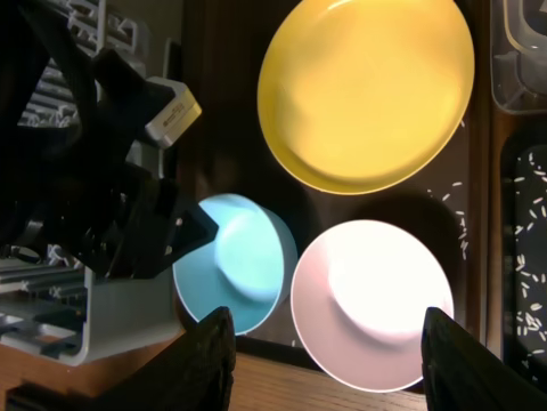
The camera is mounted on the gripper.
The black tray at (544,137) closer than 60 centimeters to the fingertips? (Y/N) Y
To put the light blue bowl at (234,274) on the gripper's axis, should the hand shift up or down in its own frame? down
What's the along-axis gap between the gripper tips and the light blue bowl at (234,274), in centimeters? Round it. around 23 centimeters
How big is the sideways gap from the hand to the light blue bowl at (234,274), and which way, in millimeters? 91 millimeters left
